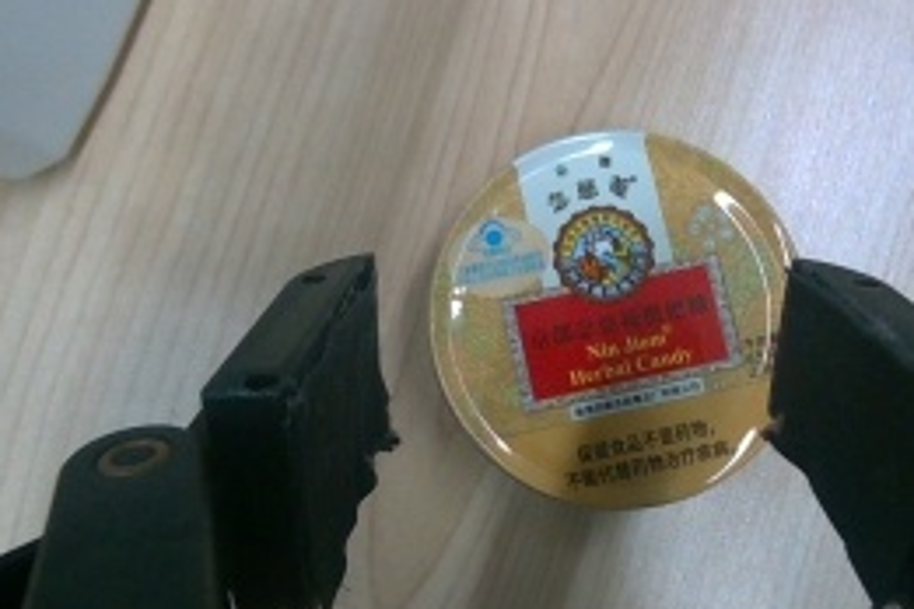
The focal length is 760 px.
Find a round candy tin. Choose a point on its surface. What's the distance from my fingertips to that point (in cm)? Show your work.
Where the fingertips would meet: pixel (580, 334), depth ≈ 11.2 cm
Round candy tin: pixel (611, 264), depth ≈ 13.7 cm
Ahead = object depth - fingertip depth = 13.7 - 11.2 = 2.5 cm
Right of the fingertips ≈ 0.8 cm
Down from the fingertips ≈ -1.1 cm
Total distance = √(ahead² + right² + down²) = √(2.5² + 0.8² + (-1.1)²) = 2.8 cm
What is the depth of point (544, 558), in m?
0.15
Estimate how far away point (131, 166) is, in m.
0.17
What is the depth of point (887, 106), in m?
0.16
